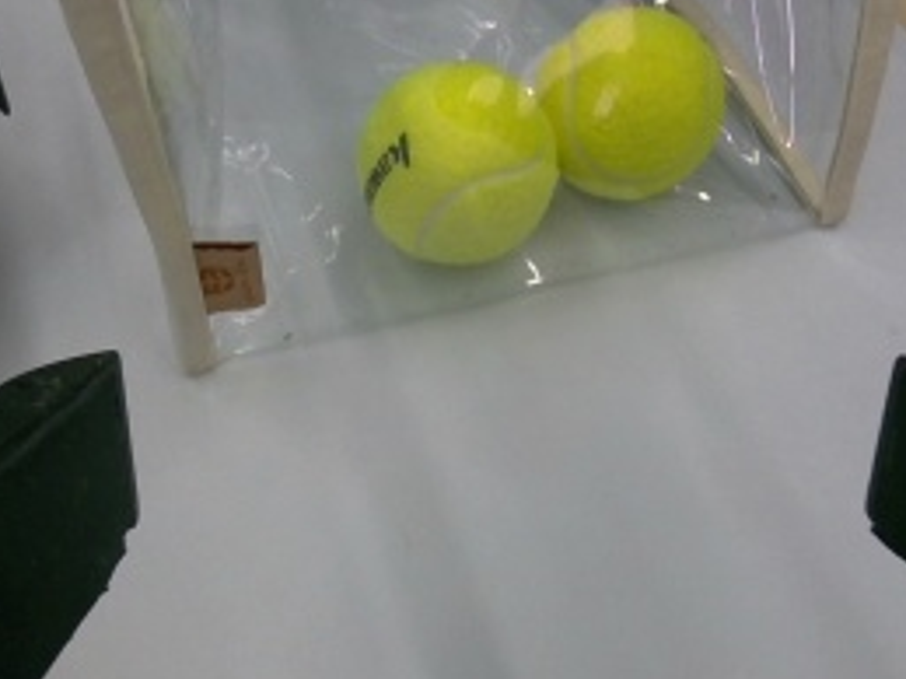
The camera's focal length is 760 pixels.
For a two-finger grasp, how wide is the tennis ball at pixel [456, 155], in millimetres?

62 millimetres.

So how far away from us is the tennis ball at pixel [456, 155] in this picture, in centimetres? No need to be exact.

23 centimetres.

